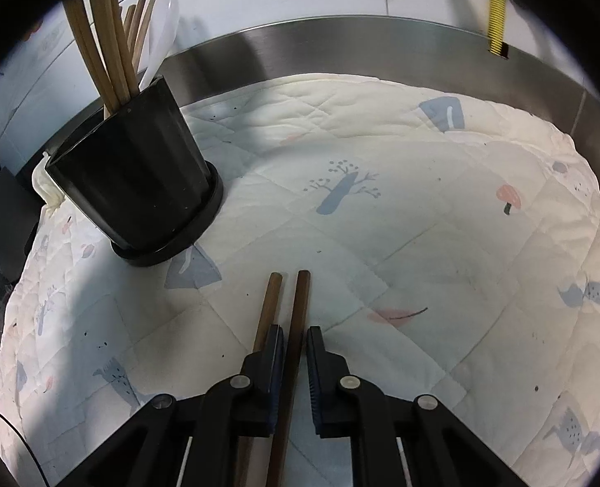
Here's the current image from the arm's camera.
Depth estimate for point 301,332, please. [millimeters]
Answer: ~122 millimeters
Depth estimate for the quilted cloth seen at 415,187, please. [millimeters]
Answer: ~168 millimeters
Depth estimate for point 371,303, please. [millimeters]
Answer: ~128 millimeters
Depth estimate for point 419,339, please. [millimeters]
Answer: ~111 millimeters
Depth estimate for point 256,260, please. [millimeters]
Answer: ~156 millimeters
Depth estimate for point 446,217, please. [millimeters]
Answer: ~150 millimeters
